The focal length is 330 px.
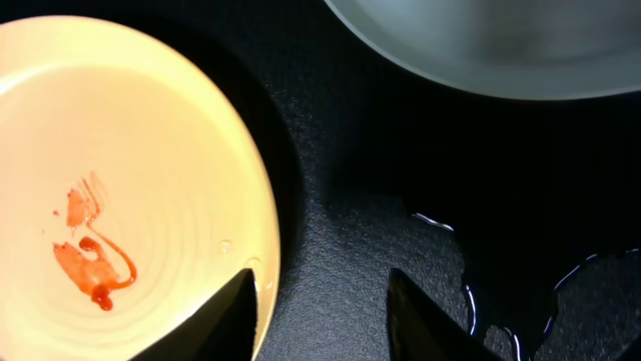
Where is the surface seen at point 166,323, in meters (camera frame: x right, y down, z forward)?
(-0.072, 0.069, 0.155)

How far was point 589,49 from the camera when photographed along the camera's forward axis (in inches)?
4.52

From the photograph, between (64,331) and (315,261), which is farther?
(64,331)

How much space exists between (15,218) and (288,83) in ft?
0.518

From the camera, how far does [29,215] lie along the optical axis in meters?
0.164

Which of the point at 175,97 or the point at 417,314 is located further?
the point at 175,97

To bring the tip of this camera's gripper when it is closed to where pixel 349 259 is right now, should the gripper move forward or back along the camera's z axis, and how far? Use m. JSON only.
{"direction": "forward", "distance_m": 0.043}

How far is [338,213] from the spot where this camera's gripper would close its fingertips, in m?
0.048

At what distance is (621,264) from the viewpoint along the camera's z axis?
120 mm

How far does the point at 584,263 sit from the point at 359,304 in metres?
0.088

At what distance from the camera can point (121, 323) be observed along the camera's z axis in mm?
160

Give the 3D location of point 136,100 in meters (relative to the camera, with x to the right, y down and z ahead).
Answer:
(-0.083, -0.036, 0.148)

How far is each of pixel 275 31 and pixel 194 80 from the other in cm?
4.1

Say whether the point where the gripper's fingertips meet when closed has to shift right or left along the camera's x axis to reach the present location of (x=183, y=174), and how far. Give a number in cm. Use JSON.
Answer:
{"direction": "left", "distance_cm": 6.0}

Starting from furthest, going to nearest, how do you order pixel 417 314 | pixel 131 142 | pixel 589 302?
pixel 131 142, pixel 589 302, pixel 417 314

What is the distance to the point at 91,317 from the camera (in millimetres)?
162

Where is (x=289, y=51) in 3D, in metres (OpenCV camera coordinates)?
(-0.012, -0.053, 0.136)

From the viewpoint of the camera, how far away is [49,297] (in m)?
0.166

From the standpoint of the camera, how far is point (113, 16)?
149 millimetres

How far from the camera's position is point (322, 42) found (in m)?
0.133

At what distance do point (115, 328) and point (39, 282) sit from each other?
48 mm

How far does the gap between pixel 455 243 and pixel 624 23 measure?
0.317 feet

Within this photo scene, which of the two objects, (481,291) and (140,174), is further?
(140,174)

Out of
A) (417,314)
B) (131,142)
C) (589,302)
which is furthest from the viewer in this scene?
(131,142)

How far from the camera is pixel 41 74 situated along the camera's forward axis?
155 mm

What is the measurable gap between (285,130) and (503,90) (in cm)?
8.4

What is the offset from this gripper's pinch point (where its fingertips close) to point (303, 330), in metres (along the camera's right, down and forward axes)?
(-0.006, 0.032, 0.048)
